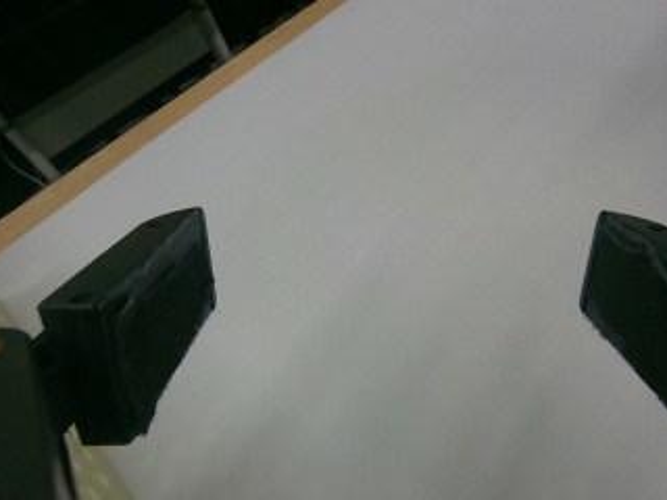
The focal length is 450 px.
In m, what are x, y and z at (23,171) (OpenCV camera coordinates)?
(-0.994, -0.252, 1.528)

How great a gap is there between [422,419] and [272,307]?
0.095 metres

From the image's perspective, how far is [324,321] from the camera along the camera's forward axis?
21.2 cm

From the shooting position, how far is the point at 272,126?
0.353 meters

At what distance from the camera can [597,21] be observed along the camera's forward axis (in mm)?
317

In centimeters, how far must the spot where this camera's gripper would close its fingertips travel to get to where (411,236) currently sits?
12.2

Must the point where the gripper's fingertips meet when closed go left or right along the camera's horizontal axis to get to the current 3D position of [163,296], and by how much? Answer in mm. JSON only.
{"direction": "left", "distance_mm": 48}

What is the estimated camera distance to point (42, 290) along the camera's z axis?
0.298 m

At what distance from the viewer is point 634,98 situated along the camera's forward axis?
24.8cm

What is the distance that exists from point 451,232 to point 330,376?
0.093 m

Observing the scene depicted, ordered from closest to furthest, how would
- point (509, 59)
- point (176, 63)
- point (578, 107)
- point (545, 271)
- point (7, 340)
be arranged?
1. point (7, 340)
2. point (545, 271)
3. point (578, 107)
4. point (509, 59)
5. point (176, 63)

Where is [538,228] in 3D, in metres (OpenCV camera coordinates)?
(0.098, -0.010, 0.208)

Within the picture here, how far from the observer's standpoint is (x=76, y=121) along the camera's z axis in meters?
1.567

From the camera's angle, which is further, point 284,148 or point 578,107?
point 284,148

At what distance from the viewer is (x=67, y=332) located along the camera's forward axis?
0.067m

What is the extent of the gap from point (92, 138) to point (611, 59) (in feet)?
5.582

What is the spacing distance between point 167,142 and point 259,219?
0.159 metres

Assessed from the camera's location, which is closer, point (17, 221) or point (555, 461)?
point (555, 461)

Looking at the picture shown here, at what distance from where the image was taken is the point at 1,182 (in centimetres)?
153.4

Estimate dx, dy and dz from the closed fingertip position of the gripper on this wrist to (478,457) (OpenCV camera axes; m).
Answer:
(0.032, 0.069, 0.041)

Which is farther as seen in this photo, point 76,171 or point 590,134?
point 76,171

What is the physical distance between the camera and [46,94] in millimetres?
1491

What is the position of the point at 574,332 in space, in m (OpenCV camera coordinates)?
(0.094, 0.032, 0.170)

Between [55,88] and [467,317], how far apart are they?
1707mm

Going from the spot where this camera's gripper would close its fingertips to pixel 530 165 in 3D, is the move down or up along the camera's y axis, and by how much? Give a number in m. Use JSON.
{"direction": "up", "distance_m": 0.048}

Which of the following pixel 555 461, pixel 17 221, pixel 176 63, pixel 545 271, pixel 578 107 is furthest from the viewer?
pixel 176 63

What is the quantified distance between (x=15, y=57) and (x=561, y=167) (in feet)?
5.458
